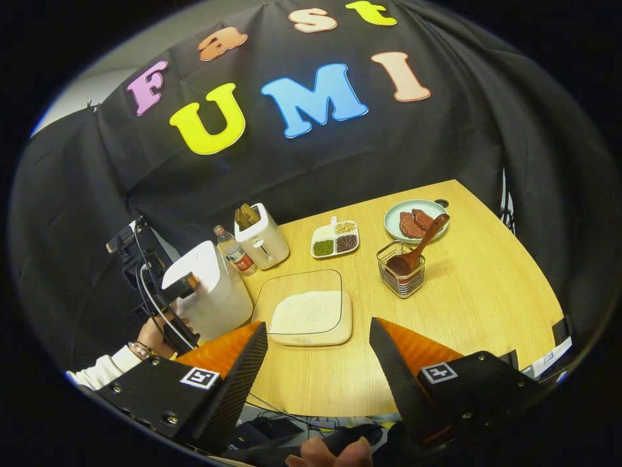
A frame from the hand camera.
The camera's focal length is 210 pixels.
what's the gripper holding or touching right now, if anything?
Nothing, the orange-padded jaws are open and empty.
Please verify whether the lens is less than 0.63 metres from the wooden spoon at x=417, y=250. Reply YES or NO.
YES
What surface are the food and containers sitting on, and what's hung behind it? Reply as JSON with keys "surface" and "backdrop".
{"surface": "light wood-grain table", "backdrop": "black cloth with colorful letters"}
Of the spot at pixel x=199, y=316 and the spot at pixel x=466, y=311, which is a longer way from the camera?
the spot at pixel x=199, y=316
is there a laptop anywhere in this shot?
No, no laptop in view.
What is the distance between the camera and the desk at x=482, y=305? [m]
approximately 0.297 metres
